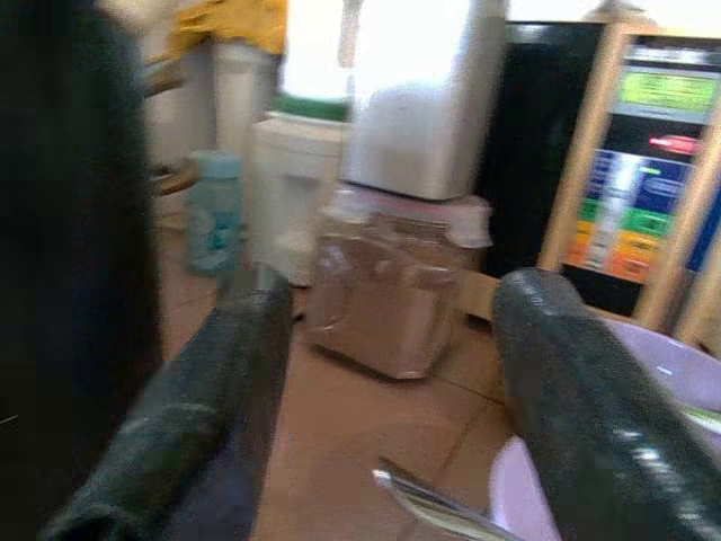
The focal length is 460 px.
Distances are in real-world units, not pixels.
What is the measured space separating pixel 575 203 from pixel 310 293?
238mm

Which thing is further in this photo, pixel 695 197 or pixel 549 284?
pixel 695 197

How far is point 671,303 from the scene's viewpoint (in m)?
0.368

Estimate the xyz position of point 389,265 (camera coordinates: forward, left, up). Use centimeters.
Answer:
(33.4, -2.0, 0.4)

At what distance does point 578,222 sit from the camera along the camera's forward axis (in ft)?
1.271

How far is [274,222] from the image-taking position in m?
0.499

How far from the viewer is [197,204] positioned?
476 mm

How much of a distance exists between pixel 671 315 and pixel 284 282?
38.7cm

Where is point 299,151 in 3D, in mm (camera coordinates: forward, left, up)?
(458, 63, 121)

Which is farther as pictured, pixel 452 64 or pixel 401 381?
pixel 401 381

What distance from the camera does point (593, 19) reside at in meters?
0.352

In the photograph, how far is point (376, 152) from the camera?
323 mm

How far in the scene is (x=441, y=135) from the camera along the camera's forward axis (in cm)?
29.7

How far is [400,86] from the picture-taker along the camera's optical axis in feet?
0.996

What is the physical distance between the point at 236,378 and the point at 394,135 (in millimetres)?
275

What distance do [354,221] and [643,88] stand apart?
0.805ft

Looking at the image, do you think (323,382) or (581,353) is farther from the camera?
(323,382)
